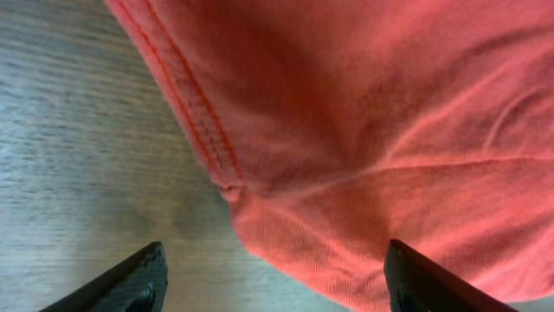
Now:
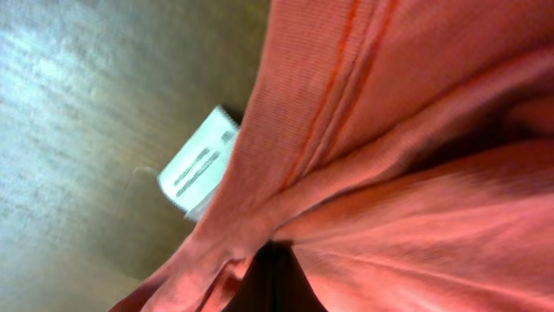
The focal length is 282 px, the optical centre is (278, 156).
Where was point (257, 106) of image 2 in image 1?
moved
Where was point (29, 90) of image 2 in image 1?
out of view
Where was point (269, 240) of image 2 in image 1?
moved
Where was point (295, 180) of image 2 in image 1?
moved
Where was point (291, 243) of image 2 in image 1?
moved
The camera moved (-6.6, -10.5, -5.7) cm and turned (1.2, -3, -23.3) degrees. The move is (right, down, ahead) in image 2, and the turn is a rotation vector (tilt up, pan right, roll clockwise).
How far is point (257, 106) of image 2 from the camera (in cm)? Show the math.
Same point in image 1: it moved, so can't triangulate
Depth ~ 7.2 cm
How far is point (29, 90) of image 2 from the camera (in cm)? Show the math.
Same point in image 1: out of view, so can't triangulate
Depth ~ 7.6 cm
